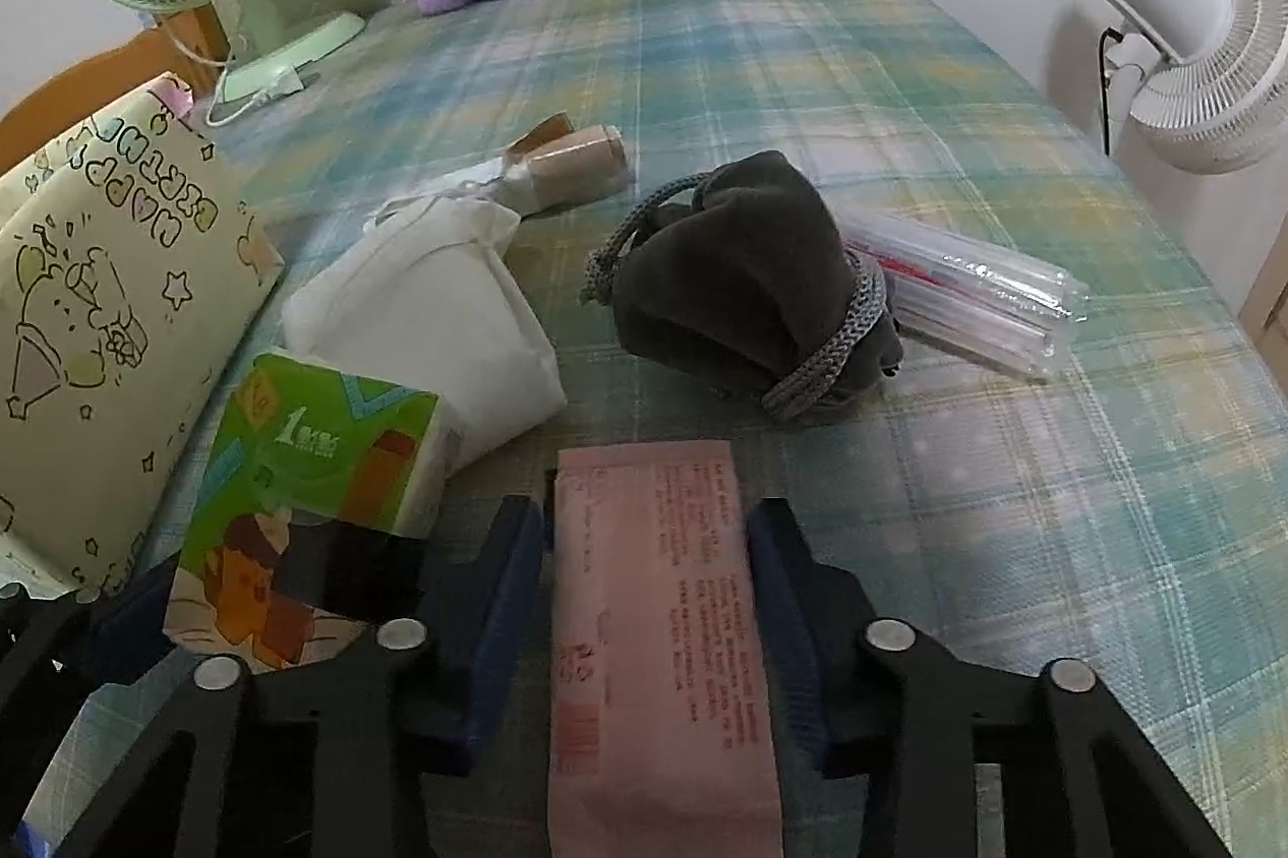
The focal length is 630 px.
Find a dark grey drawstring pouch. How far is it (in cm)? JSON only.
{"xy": [742, 290], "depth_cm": 11.8}
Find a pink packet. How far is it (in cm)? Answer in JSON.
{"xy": [662, 781], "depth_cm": 8.8}
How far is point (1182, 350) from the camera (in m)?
0.137
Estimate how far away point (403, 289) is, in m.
0.163
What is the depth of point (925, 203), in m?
0.196
